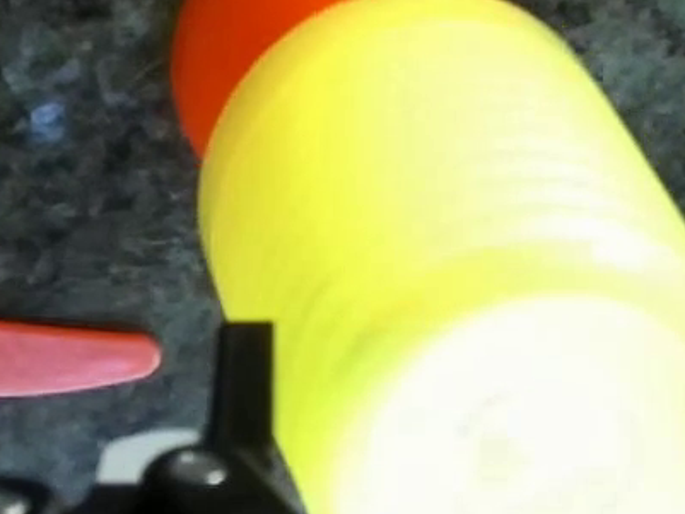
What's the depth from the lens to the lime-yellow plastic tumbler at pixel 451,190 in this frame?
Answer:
In this image, the depth of the lime-yellow plastic tumbler at pixel 451,190 is roughly 6.1 inches.
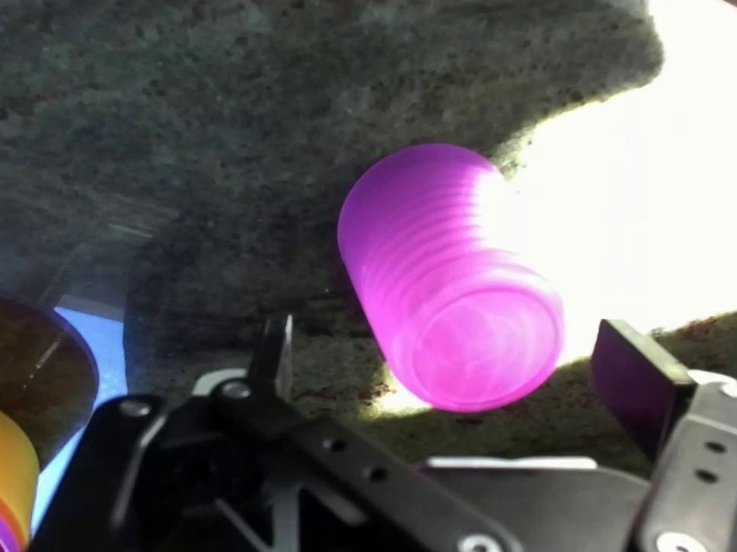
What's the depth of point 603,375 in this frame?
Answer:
In this image, the depth of point 603,375 is roughly 6.2 inches.
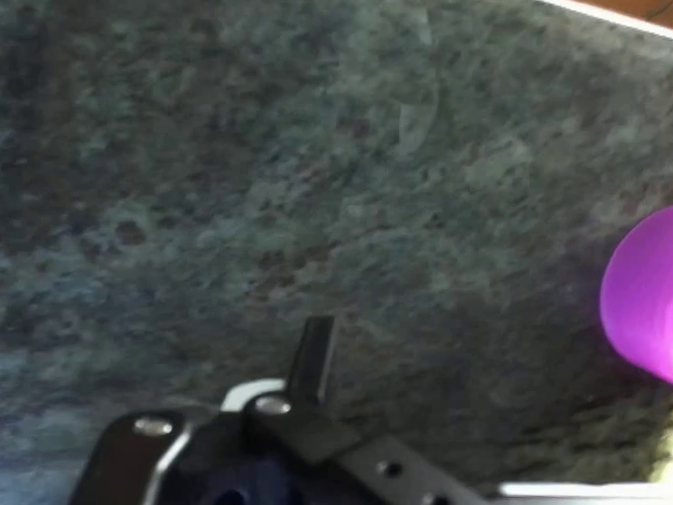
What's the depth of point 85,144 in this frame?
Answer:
In this image, the depth of point 85,144 is roughly 10.0 inches.
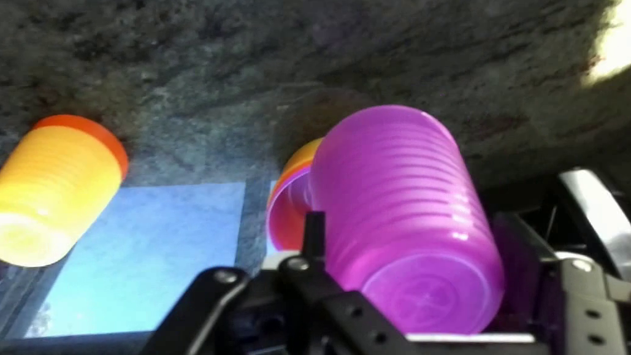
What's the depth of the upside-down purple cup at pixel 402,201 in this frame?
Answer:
In this image, the depth of the upside-down purple cup at pixel 402,201 is roughly 5.9 inches.
